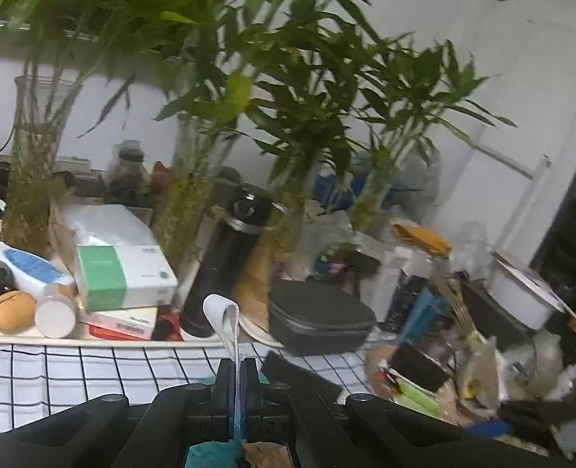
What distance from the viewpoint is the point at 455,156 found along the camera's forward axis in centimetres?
144.7

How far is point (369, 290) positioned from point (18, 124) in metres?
0.751

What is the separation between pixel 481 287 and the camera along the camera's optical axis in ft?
2.899

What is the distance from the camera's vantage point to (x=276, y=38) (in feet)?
1.639

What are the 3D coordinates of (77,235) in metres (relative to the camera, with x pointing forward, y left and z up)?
(0.520, 0.325, 0.005)

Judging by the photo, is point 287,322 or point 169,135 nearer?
point 287,322

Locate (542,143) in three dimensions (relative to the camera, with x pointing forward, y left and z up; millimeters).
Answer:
(1171, -974, 369)

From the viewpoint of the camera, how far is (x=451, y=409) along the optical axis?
2.135 ft

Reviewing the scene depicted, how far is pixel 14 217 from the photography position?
0.471 metres

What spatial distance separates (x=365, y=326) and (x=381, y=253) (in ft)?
0.651

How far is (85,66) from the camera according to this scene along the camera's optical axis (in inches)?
17.14

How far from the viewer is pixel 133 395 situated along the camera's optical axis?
40.0 cm

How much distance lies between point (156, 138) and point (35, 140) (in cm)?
60.4

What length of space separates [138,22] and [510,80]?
4.771ft

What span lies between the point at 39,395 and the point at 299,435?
39.9cm

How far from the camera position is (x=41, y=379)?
1.141 feet

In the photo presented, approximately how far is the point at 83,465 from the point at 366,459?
56 mm

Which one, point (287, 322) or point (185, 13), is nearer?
point (185, 13)

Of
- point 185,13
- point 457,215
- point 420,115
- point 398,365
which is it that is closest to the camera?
point 185,13

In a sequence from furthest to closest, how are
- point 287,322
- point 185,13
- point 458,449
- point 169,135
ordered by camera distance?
1. point 169,135
2. point 287,322
3. point 185,13
4. point 458,449

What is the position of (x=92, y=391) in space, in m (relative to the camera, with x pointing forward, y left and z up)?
(0.375, 0.230, -0.185)

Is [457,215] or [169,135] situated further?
[457,215]

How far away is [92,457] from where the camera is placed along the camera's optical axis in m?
0.059
